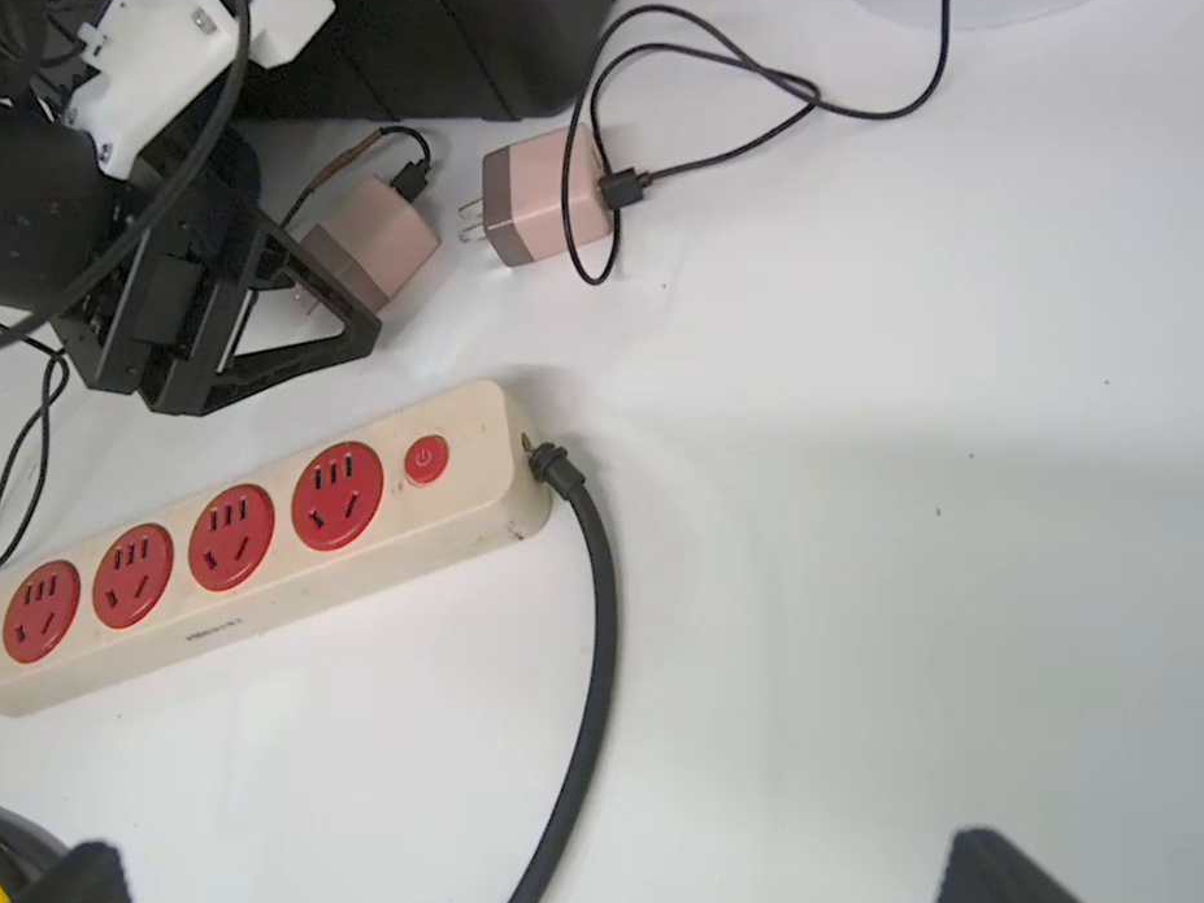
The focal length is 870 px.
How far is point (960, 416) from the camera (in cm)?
26.2
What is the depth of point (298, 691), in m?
0.31
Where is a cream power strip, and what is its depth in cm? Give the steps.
Location: (422, 490)
Edge pixels: (214, 492), (263, 629)
Apparent size = √((263 - 214)² + (629 - 492)²) = 145 px
Real size ≈ 5.0 cm
Distance = focal length × real size / apparent size = 870 × 5.0 / 145 = 30.0 cm
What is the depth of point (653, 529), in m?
0.28
